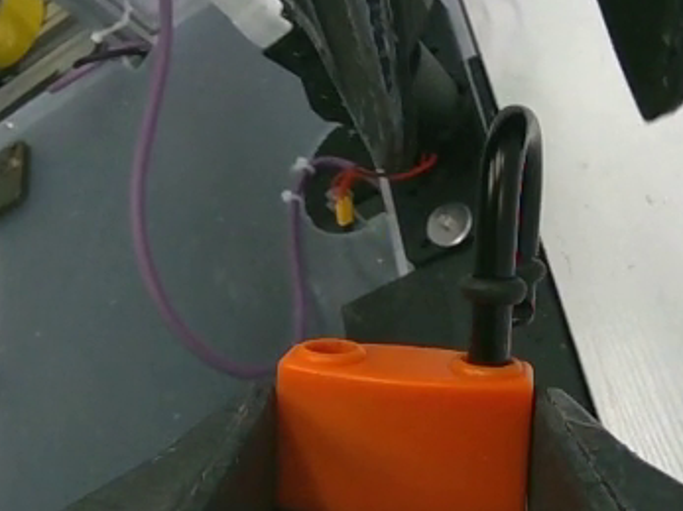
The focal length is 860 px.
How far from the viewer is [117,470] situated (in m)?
0.609

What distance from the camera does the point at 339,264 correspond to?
1.842 feet

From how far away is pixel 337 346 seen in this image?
14.6cm

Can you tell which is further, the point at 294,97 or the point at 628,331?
the point at 294,97

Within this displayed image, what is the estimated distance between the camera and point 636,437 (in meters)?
0.405

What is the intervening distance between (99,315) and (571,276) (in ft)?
1.287

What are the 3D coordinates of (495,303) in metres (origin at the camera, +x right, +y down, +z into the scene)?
(0.025, 0.008, 0.134)

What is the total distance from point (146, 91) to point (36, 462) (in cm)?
32.9

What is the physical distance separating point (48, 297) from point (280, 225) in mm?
249

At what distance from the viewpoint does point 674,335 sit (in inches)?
16.35

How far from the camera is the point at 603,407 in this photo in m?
0.421

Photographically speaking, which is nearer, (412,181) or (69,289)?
(412,181)

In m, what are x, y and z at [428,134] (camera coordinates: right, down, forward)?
(0.055, -0.075, 0.532)

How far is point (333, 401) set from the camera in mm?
133

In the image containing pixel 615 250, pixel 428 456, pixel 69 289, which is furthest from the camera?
pixel 69 289

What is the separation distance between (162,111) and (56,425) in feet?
0.903

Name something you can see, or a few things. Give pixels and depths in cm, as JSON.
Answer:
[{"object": "orange padlock", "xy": [402, 464], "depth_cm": 13.1}]

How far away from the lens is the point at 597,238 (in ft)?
1.518
